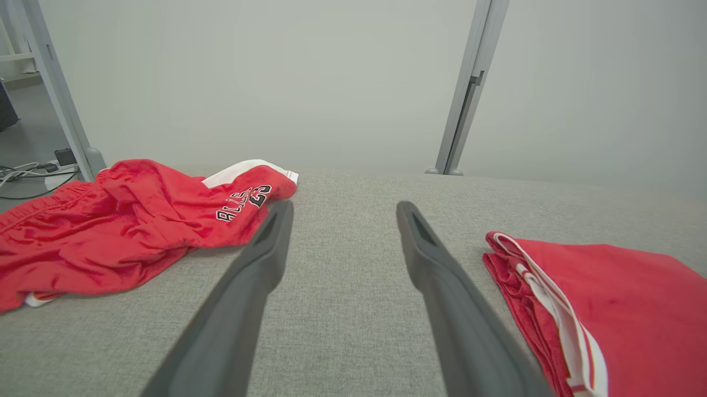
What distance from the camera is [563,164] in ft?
2.45

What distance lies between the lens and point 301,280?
0.785 ft

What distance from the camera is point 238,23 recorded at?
581 mm

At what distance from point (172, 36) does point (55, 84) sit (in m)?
0.36

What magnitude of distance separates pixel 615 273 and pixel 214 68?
2.548 ft

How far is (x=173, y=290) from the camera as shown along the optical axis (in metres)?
0.22

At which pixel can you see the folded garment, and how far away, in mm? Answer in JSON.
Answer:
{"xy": [607, 298], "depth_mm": 211}

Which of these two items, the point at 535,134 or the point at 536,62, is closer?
the point at 536,62

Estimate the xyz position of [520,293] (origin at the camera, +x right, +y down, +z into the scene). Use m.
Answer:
(0.140, 0.084, 0.219)

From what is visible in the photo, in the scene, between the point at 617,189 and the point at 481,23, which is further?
the point at 481,23

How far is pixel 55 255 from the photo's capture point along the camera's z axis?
22.8 centimetres

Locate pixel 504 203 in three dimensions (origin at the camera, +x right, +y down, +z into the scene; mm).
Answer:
(214, 17, 375)

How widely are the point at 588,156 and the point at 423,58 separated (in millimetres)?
550

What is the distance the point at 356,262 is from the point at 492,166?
2.130ft

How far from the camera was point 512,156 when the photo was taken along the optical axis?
738 millimetres

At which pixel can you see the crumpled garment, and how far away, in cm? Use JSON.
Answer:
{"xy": [127, 220], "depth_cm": 28.1}

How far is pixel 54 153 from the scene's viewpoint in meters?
1.05

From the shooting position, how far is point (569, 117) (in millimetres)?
675
